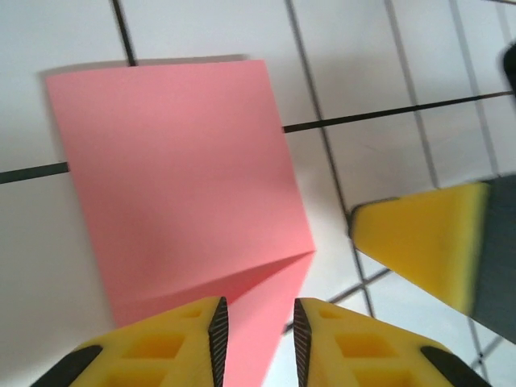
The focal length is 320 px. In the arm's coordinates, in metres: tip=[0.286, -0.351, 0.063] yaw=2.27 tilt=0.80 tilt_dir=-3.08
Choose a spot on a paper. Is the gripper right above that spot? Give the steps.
Paper: at (176, 148)
Going straight down, the gripper lands at: (195, 290)
Offset right in the image ≈ -0.012 m
Offset up in the image ≈ 0.062 m
Image right, in the arm's axes = (cos(yaw), sin(yaw)) = (cos(2.27), sin(2.27)) = (-0.644, 0.765)
Image up, in the arm's axes = (-sin(yaw), cos(yaw)) = (-0.765, -0.644)
Move = offset right × image right + offset up × image up = -0.012 × (-0.644, 0.765) + 0.062 × (-0.765, -0.644) = (-0.040, -0.049) m
New position = tip + move = (0.286, -0.351) + (-0.040, -0.049) = (0.246, -0.400) m
Length of the move = √((-0.040)² + (-0.049)²) = 0.063 m
Lined up (within 0.02 m)? 0.063 ≥ 0.02, so no
